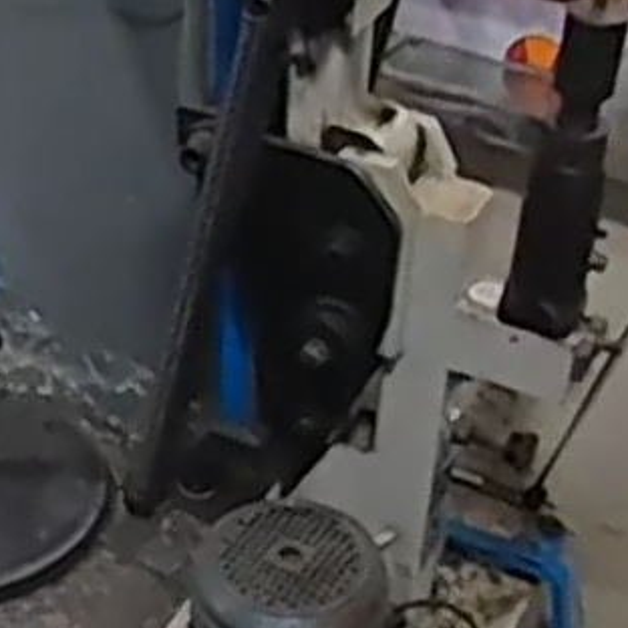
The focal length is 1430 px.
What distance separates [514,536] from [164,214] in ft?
1.907

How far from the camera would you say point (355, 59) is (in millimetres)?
1067

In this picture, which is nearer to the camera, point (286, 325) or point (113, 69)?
point (286, 325)

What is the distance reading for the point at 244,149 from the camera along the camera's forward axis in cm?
110.0

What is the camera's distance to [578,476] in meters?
1.524

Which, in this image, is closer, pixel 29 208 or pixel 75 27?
pixel 75 27

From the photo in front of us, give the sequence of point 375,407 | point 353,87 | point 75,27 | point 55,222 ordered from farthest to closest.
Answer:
point 55,222 > point 75,27 > point 375,407 > point 353,87

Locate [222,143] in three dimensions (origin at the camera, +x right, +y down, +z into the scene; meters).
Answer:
(-0.068, -0.125, 1.066)

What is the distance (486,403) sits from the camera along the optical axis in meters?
1.515

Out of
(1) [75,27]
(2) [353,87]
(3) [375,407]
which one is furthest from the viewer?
(1) [75,27]

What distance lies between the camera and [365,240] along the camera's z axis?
1.099 metres

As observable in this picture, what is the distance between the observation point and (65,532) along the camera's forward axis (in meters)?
1.751

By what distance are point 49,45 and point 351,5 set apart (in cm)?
73.3

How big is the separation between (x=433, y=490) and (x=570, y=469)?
0.293 m

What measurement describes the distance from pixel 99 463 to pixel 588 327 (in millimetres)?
885

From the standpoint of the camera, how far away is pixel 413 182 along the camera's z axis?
109.8 centimetres

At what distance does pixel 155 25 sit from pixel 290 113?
527mm

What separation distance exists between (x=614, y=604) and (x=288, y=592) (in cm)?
58.5

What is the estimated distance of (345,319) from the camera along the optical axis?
45.11 inches

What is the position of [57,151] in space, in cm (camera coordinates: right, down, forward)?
(-31.6, -19.9, 177.1)

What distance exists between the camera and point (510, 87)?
141.6 cm

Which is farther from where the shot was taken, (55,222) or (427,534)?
(55,222)

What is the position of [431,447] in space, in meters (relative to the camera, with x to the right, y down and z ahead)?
(0.100, 0.114, 1.218)
